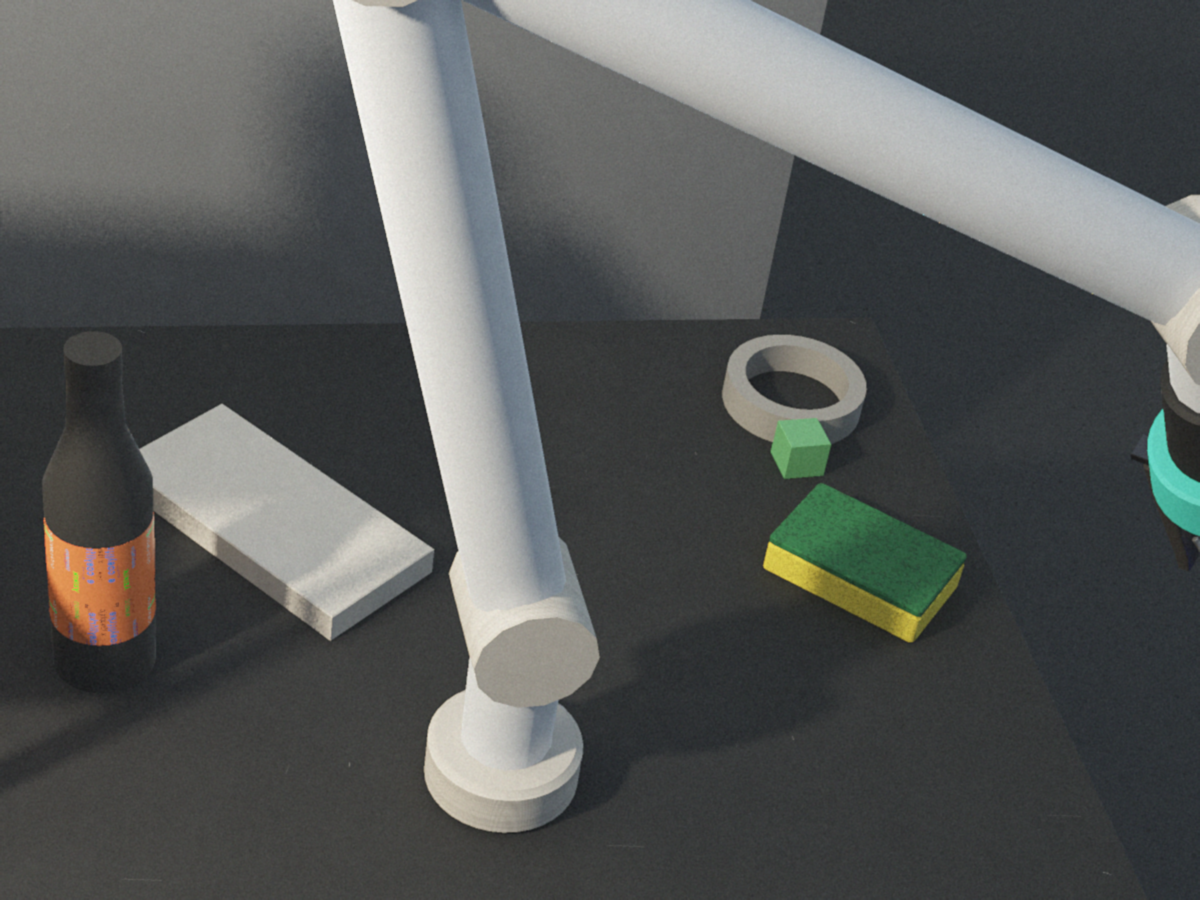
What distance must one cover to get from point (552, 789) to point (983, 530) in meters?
1.310

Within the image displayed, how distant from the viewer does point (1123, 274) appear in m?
0.976

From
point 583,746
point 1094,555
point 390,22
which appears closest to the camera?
point 390,22

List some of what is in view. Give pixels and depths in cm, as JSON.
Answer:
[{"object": "sponge", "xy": [865, 561], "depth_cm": 135.0}, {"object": "block", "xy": [800, 448], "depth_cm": 143.5}]

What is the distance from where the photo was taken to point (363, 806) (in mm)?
1179

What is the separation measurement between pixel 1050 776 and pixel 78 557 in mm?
589

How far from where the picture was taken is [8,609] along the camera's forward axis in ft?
4.143

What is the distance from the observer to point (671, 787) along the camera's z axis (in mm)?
1218

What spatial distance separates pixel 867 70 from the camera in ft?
2.988

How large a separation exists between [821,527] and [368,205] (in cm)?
59.4

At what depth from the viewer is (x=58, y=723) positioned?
1.198 meters

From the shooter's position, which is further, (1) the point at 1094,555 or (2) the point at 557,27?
(1) the point at 1094,555

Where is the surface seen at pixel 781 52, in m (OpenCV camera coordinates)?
(0.077, -0.169, 0.887)

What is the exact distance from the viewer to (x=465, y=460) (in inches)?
39.98

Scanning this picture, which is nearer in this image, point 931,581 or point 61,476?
point 61,476

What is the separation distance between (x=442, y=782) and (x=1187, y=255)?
1.627ft

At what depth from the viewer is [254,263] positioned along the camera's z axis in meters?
1.796

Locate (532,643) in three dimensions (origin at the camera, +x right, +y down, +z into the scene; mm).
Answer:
(-35, 101, 1088)
